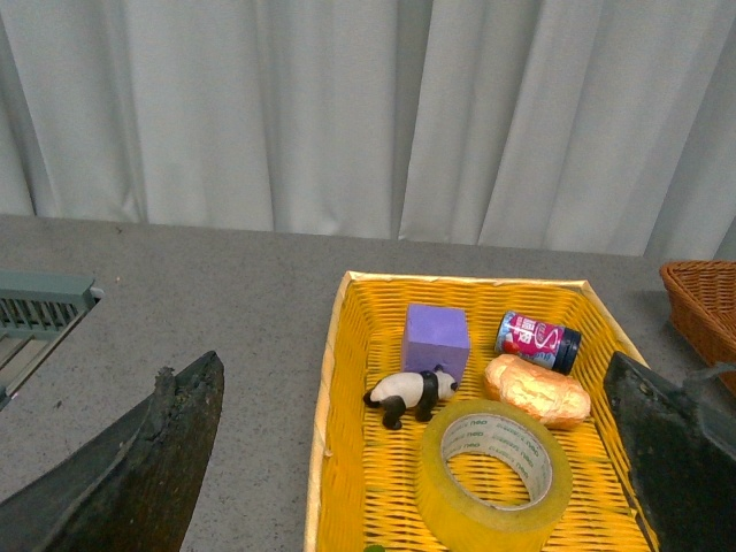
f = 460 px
If I drew a straight line from the point at x=558, y=503 to the point at x=723, y=349, how long would it be in cm? Roughly is fine.
about 30 cm
depth of the point at x=558, y=503
(Unit: cm) Roughly is fine.
about 32 cm
Measure the straight-line distance from the point at x=319, y=178 to the point at x=550, y=41. (Unit: cm) Roughly is fine.
about 35 cm
distance from camera to the point at x=550, y=41 in cm? Roughly is fine.
about 55 cm
